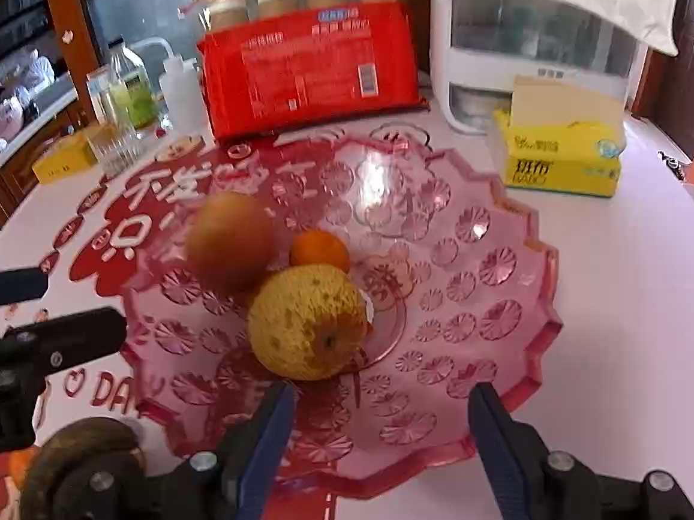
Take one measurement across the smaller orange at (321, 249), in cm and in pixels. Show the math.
True span ≈ 4.1 cm
Opposite edges: (292, 245), (349, 253)
Span in pixels = √((349 − 292)² + (253 − 245)²) = 58 px
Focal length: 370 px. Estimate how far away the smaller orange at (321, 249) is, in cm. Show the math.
Depth = focal length × true span ÷ span in pixels = 370 × 4.1 ÷ 58 = 26.2 cm
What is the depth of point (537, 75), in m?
0.329
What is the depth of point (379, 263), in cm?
29.4
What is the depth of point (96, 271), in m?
0.311
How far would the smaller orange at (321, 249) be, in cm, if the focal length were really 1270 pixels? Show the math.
Depth = focal length × true span ÷ span in pixels = 1270 × 4.1 ÷ 58 = 89.8 cm
